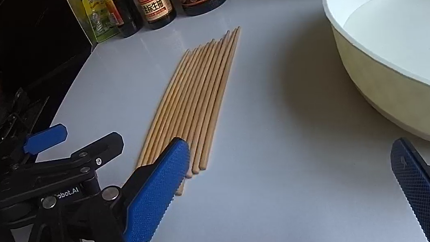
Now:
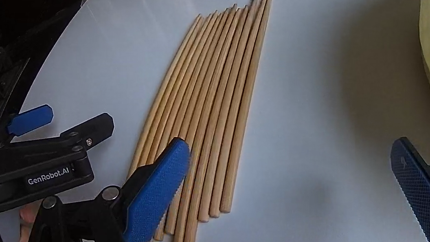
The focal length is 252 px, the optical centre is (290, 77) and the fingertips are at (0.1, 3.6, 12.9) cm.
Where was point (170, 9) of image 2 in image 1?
[167, 50]
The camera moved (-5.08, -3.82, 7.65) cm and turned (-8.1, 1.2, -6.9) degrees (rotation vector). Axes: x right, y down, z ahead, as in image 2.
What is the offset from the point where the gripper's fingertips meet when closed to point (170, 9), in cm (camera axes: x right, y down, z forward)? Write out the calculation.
Same point in image 1: (167, 50)
Lens distortion: too large to triangulate
Estimated depth ≈ 29.5 cm
Right of the camera ≈ -15.7 cm
Down from the camera ≈ -8.8 cm
Offset = (right, down, depth) - fingertips = (-15.7, -8.8, 29.5) - (0.1, 3.6, 12.9) = (-15.8, -12.4, 16.6) cm
If I closed now, would that point be between the fingertips? no
